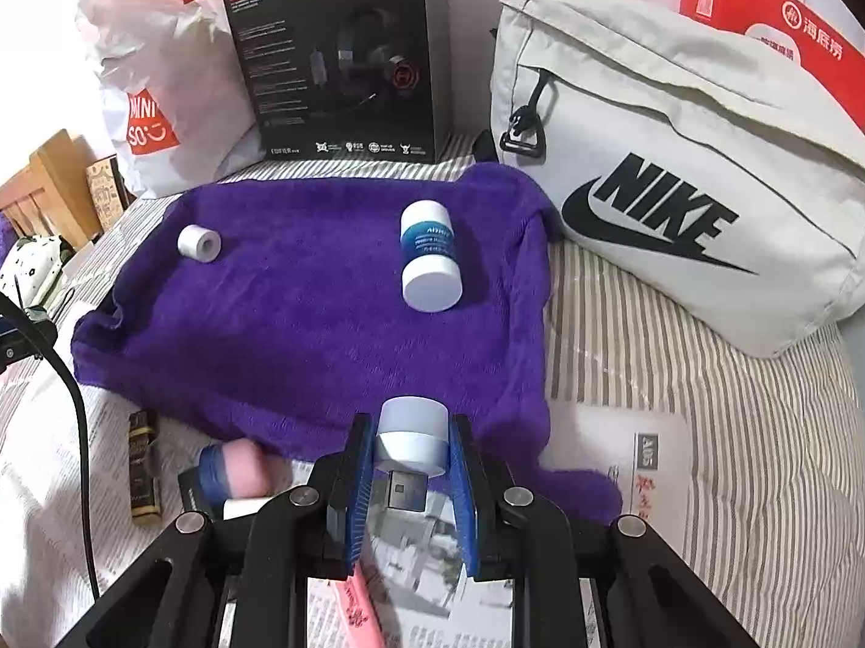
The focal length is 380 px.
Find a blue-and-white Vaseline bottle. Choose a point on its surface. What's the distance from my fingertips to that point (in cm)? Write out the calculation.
Where the fingertips would meet: at (414, 432), depth ≈ 12.9 cm
Blue-and-white Vaseline bottle: at (432, 276), depth ≈ 21.2 cm
Ahead = object depth − fingertip depth = 21.2 − 12.9 = 8.3 cm
Right of the fingertips ≈ 1.1 cm
Down from the fingertips ≈ -6.7 cm
Total distance = √(ahead² + right² + down²) = √(8.3² + 1.1² + (-6.7)²) = 10.7 cm
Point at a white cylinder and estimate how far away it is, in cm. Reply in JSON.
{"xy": [198, 243], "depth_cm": 27.4}
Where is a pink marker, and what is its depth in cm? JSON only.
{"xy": [365, 634], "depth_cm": 12.4}
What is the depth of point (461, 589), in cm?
14.3
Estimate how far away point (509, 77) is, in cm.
22.4
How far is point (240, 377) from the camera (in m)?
0.219
